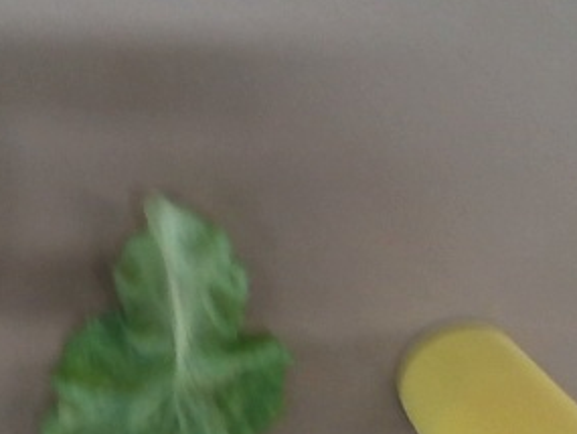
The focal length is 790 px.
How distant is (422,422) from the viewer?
0.383 metres

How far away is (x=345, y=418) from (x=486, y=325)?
86 millimetres

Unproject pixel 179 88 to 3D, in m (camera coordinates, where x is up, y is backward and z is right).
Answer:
(0.057, -0.348, -0.049)

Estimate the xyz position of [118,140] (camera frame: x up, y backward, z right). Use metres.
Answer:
(0.034, -0.349, -0.077)

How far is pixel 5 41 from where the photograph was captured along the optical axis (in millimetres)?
325

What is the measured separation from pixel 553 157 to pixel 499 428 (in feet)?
0.443

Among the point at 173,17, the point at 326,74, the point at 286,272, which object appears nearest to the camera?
the point at 173,17

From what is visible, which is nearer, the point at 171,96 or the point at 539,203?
the point at 171,96

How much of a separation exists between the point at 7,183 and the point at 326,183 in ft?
0.486

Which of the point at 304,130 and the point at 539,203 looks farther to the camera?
the point at 539,203

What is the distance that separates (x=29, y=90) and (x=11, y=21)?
0.030 metres

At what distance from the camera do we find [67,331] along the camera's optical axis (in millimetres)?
373

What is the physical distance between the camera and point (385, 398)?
0.420 m

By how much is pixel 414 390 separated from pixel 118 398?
0.144 meters

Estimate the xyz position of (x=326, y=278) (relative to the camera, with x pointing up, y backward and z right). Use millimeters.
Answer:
(-30, -391, 18)

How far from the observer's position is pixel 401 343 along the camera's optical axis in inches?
16.19

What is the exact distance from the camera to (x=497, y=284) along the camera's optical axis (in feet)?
1.348

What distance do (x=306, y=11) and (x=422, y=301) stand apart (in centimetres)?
15.4

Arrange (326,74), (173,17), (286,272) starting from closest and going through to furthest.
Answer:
(173,17), (326,74), (286,272)

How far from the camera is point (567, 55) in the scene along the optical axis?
38.1cm

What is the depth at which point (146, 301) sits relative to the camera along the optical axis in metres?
0.368

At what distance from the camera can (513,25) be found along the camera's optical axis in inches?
14.61
